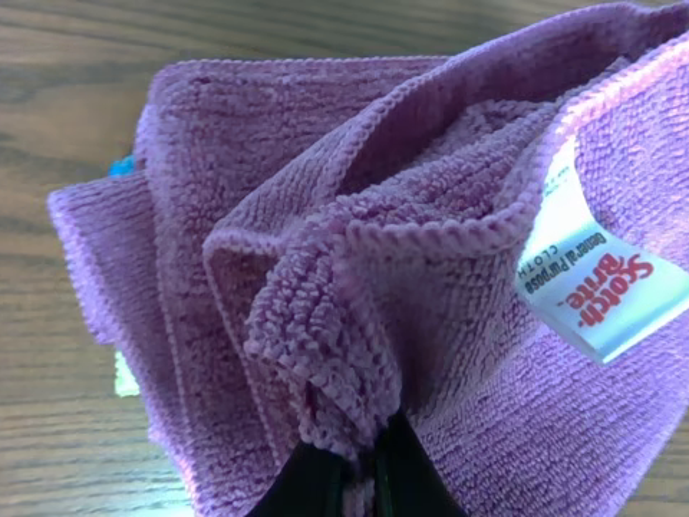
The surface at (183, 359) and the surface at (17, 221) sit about 123 millimetres from each other.
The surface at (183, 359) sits 112 millimetres from the camera.
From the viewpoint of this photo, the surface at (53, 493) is 178 millimetres away.
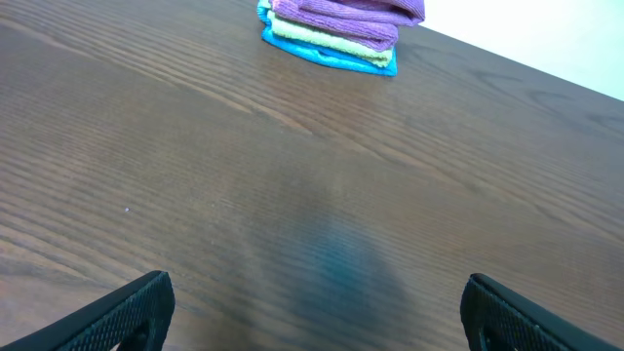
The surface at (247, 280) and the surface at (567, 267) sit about 282 millimetres from each other.
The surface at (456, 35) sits 555 millimetres from the camera.
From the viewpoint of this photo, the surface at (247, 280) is 206 millimetres away.
